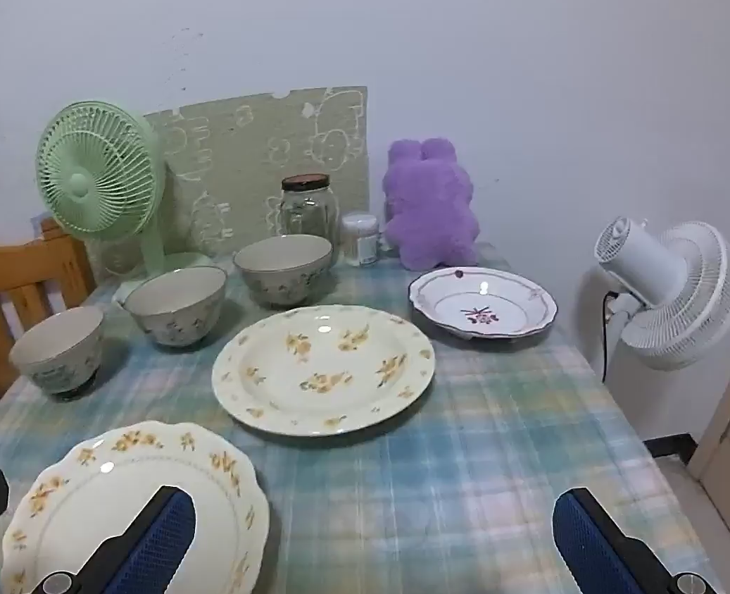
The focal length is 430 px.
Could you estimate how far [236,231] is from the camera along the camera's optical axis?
2.460 feet

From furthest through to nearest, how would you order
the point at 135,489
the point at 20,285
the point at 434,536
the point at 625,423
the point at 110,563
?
1. the point at 20,285
2. the point at 625,423
3. the point at 135,489
4. the point at 434,536
5. the point at 110,563

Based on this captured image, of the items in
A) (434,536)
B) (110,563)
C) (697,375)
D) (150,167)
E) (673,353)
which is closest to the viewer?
(110,563)

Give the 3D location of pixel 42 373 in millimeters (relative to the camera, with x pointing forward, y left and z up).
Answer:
(350, 331, -62)

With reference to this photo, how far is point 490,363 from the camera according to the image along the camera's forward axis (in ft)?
1.406

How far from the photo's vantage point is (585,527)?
0.081 metres

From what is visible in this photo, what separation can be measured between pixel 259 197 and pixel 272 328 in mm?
354

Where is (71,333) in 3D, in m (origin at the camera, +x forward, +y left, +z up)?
(0.436, 0.353, -0.030)

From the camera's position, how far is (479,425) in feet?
1.144

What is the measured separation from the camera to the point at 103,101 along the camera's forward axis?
0.439m

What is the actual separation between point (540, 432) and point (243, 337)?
30.0cm

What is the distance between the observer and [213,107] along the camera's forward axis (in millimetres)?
652

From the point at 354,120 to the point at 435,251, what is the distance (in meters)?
0.259

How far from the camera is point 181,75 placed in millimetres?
620

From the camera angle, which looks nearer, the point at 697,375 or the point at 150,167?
the point at 150,167

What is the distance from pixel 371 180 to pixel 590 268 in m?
0.476

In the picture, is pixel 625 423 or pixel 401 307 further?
pixel 401 307

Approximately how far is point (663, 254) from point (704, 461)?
895 millimetres

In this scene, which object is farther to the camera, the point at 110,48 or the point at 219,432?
the point at 110,48

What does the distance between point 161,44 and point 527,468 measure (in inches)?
31.19

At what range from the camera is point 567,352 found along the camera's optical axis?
17.42 inches

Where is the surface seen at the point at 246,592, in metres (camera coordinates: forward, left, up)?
(0.189, 0.067, -0.157)

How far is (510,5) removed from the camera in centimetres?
58.8
